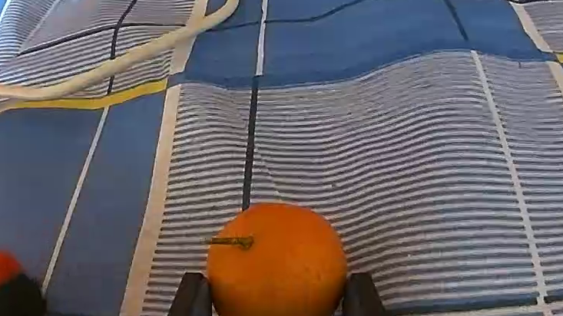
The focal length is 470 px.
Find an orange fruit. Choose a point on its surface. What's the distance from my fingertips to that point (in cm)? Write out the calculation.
Where the fingertips would meet: pixel (278, 288), depth: about 12.9 cm
Orange fruit: pixel (275, 269), depth: about 11.4 cm
Ahead = object depth - fingertip depth = 11.4 - 12.9 = -1.5 cm
Right of the fingertips: about -0.1 cm
Down from the fingertips: about -0.9 cm
Straight-line distance = sqrt(ahead^2 + right^2 + down^2) = sqrt((-1.5)^2 + (-0.1)^2 + (-0.9)^2) = 1.8 cm
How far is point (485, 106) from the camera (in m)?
0.166
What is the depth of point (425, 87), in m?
0.177
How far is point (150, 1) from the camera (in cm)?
25.7
